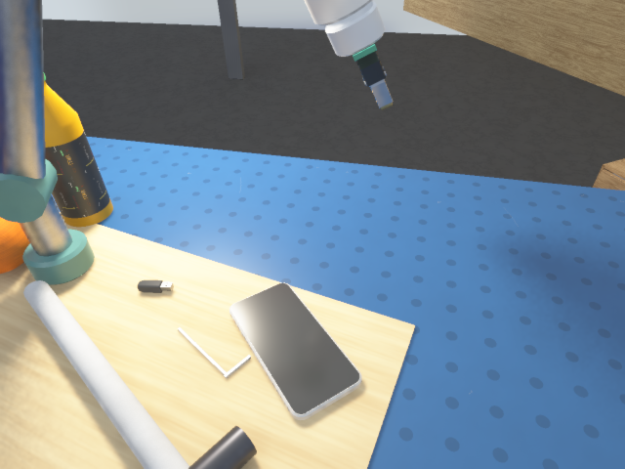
Input: Range to the hex key located at (210,359) (cm)? Answer in a sentence.
Output: The estimated depth of the hex key located at (210,359) from the camera is 41.3 centimetres.
Input: From the camera, how far is the bottle located at (73,165) (cm)? Answer in a sentence.
Output: The z-distance from the camera to the bottle located at (73,165) is 53.7 centimetres.
Input: How much more depth does point (20,255) have than the phone located at (295,351) (cm)? Answer in a sentence.
Output: Compared with the phone located at (295,351), point (20,255) is farther from the lens by 9.0 centimetres.
Input: Is the distance from the camera to point (474,375) greater than the distance to the plug located at (154,286)? Return a boolean.
Output: False
Input: How much is the distance from point (474,375) to the phone located at (295,351) (cm)? Answer in a sentence.
Output: The direct distance between point (474,375) and the phone located at (295,351) works out to 16.8 centimetres.
Input: How far is it from the plug located at (154,286) over to the bottle located at (73,165) (cm)? Answer in a sentence.
Output: The direct distance between the plug located at (154,286) and the bottle located at (73,165) works out to 19.7 centimetres.
